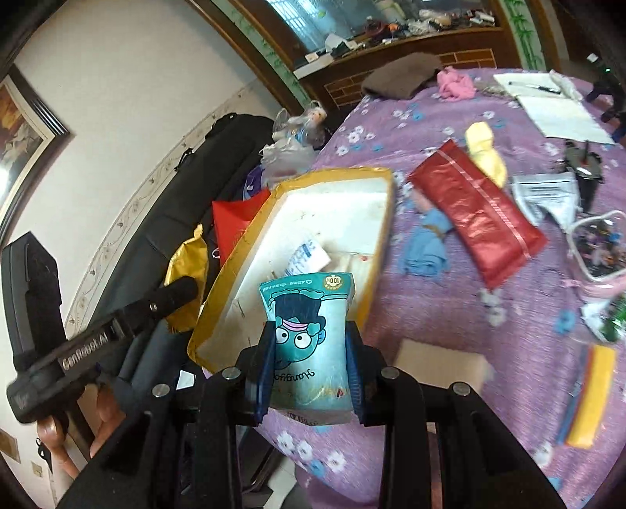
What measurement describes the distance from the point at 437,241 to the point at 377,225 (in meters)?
0.090

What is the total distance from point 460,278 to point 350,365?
17.0 cm

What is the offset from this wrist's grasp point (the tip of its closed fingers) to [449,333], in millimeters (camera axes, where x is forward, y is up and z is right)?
(50, -23, 119)

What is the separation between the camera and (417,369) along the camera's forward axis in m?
0.170

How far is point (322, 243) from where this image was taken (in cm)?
31.1

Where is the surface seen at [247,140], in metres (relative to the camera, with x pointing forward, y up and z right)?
(1.228, 0.713, -0.365)

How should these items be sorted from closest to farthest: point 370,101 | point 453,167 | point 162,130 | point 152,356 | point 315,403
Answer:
point 315,403, point 453,167, point 370,101, point 152,356, point 162,130

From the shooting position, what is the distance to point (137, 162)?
978 millimetres

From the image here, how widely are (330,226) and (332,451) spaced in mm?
267

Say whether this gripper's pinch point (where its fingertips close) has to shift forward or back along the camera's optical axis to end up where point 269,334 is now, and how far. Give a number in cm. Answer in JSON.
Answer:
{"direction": "back", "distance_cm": 2.6}

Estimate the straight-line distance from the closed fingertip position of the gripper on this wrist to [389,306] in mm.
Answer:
124

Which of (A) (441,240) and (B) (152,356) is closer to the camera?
(A) (441,240)

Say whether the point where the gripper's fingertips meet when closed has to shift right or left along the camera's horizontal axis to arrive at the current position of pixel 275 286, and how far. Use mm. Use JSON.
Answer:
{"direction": "left", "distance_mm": 20}

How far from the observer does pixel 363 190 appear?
31.9cm

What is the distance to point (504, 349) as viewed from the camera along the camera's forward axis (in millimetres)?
140

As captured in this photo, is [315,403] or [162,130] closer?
[315,403]

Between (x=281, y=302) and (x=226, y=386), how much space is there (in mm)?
57

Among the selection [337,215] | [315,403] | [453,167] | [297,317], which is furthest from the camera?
[337,215]

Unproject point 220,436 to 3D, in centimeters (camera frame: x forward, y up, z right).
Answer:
(4.9, -4.6, -2.4)

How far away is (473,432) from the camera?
0.045 meters

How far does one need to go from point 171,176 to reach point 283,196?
111.8 centimetres

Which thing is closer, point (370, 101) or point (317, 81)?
point (370, 101)

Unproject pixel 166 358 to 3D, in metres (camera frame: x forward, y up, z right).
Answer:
(0.924, -0.444, -0.681)

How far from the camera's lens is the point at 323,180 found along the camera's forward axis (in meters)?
0.341

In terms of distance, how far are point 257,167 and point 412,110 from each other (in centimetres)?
94.5

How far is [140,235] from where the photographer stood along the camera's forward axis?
37.24 inches

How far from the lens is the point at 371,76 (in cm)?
46.1
